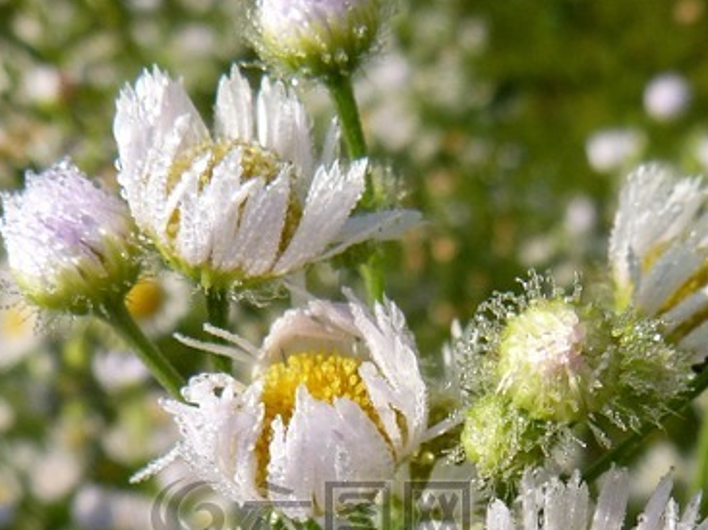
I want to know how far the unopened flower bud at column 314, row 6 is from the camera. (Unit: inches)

About 4.3 in.

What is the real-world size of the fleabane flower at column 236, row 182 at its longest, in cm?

About 1.7 cm.

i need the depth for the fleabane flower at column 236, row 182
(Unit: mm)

About 100 mm.

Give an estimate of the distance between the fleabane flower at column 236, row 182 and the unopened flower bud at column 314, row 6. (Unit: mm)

About 16 mm.

